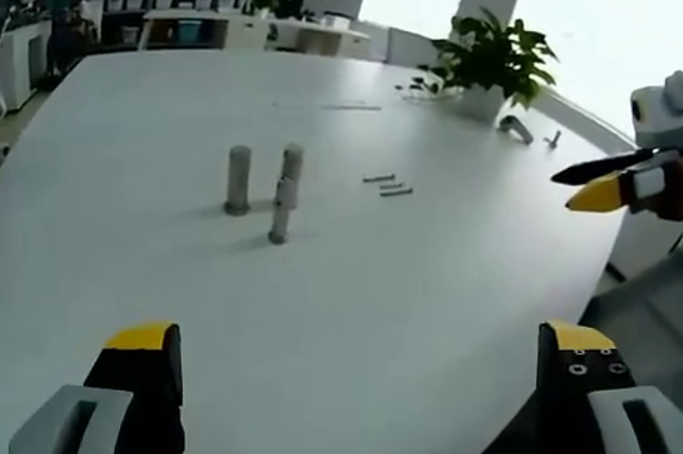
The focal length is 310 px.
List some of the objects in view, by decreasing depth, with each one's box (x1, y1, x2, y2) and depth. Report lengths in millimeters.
- white office desk: [140, 9, 370, 58], 2573 mm
- green potted plant: [410, 7, 557, 122], 860 mm

